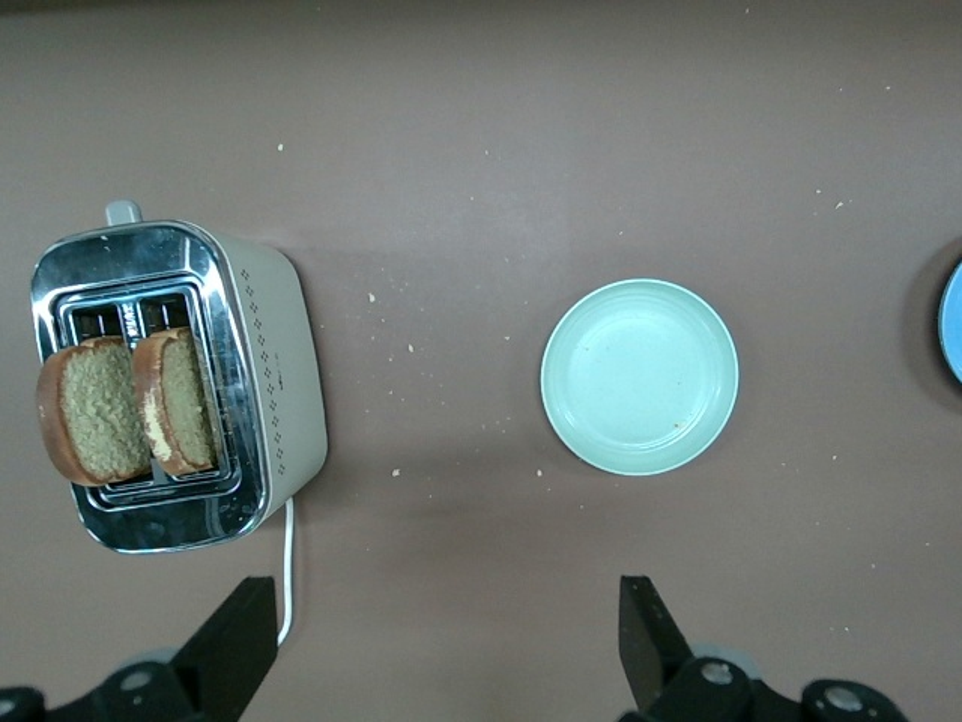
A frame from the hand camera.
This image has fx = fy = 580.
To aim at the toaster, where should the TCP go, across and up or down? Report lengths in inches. 9.7 in left, 4.1 in up.
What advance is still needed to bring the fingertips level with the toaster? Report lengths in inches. 10.3 in.
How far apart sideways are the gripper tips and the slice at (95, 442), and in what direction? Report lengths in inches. 10.4 in left.
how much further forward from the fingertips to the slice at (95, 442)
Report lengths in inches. 9.4 in.
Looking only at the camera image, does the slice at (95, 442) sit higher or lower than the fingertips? Higher.
